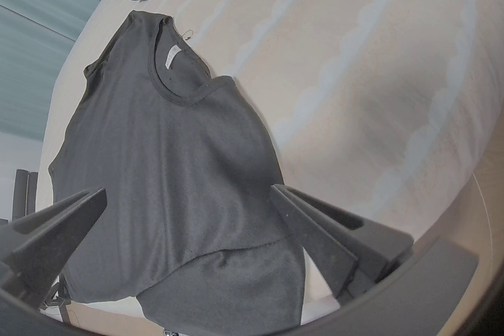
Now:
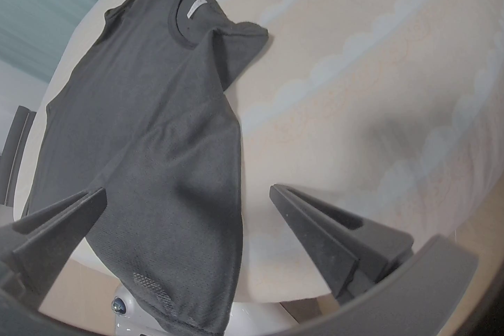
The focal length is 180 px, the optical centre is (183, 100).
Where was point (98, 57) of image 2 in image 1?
[88, 115]
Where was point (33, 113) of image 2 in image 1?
[33, 174]
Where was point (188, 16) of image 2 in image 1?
[167, 66]
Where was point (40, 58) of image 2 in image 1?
[27, 117]
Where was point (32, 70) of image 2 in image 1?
[21, 131]
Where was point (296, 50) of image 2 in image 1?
[277, 89]
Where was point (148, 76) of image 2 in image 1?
[146, 133]
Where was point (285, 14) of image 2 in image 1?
[258, 51]
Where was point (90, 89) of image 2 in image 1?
[89, 150]
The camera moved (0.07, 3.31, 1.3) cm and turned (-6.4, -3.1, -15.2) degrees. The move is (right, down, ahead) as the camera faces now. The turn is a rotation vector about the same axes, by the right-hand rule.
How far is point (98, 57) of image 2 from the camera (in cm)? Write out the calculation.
Same point in image 1: (88, 115)
Lens distortion: too large to triangulate
Depth ≈ 38.1 cm
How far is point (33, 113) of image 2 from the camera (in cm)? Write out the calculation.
Same point in image 1: (33, 174)
Lens distortion: too large to triangulate
Depth ≈ 186.6 cm
